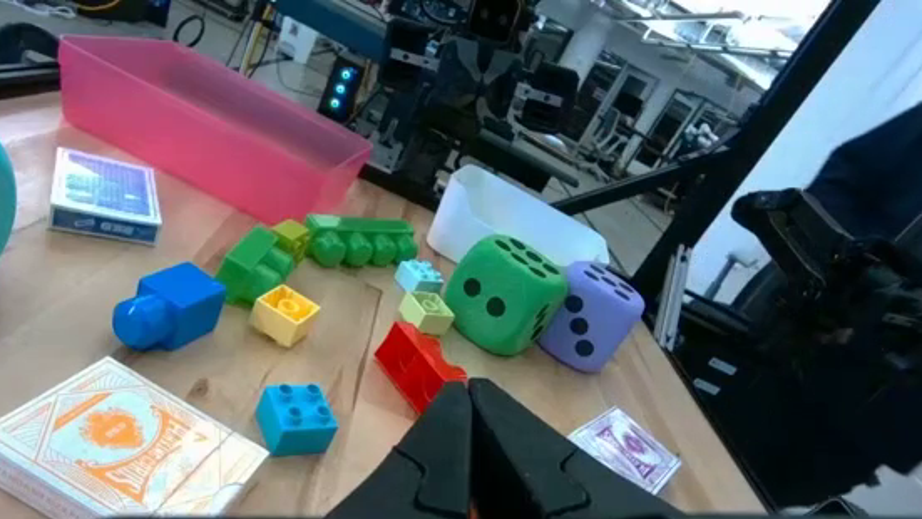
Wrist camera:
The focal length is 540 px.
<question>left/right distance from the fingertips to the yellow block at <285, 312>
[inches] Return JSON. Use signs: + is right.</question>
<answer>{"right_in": -3.8}</answer>
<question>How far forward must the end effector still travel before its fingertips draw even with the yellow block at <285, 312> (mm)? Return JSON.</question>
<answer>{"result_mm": 227}</answer>
